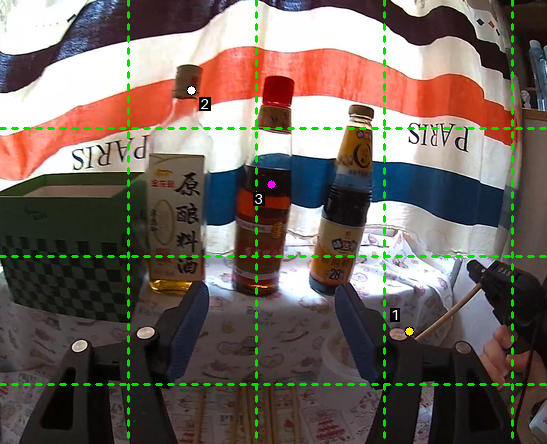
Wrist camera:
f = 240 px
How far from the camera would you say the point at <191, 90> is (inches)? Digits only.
8.2
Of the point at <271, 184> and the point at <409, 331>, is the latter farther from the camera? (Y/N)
Y
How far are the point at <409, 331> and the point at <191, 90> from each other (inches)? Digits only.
18.9
